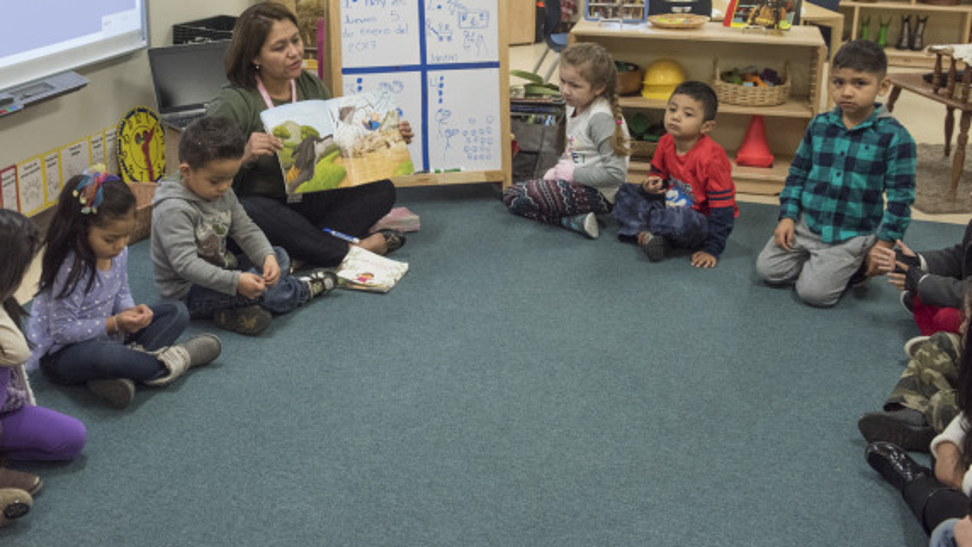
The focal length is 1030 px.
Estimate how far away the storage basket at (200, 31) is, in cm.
507.8
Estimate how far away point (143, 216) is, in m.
4.36
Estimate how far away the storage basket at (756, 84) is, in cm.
497.7
